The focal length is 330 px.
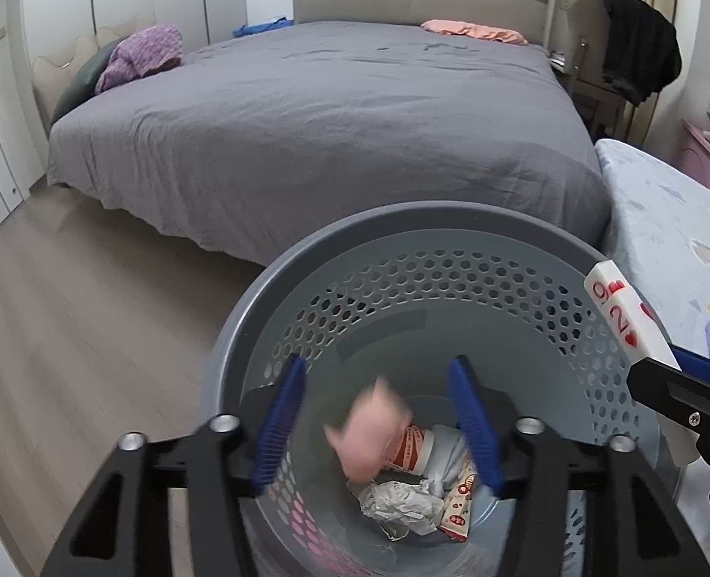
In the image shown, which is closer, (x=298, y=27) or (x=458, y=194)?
(x=458, y=194)

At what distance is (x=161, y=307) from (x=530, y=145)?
2.917ft

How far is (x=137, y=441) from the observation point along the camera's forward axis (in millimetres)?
66

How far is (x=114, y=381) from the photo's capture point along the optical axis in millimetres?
637

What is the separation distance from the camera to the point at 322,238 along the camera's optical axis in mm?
201

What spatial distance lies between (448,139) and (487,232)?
0.444ft

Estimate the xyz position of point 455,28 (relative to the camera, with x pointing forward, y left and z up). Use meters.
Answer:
(1.388, -0.545, 1.491)

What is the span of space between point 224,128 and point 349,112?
0.623 feet

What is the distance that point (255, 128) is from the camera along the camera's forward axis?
0.381m

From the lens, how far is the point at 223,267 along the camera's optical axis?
86.3cm

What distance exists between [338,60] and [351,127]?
363 mm

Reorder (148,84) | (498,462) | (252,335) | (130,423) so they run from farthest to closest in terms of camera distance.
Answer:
(148,84)
(130,423)
(252,335)
(498,462)

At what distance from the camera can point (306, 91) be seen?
0.392m

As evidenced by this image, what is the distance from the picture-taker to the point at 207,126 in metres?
0.414

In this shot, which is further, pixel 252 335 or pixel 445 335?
pixel 445 335

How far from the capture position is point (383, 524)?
261 millimetres

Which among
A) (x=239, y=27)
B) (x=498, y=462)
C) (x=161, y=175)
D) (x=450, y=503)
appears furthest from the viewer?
(x=239, y=27)

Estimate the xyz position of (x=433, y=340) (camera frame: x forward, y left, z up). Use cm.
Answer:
(30.9, -7.5, -5.1)

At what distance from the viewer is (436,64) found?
1.768ft

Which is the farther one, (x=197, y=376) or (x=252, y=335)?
(x=197, y=376)

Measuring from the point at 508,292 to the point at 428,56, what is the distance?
71.6cm

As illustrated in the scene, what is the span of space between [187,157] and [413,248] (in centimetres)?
43.1

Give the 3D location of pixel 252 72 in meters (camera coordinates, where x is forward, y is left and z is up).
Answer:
(0.530, 0.213, 0.424)
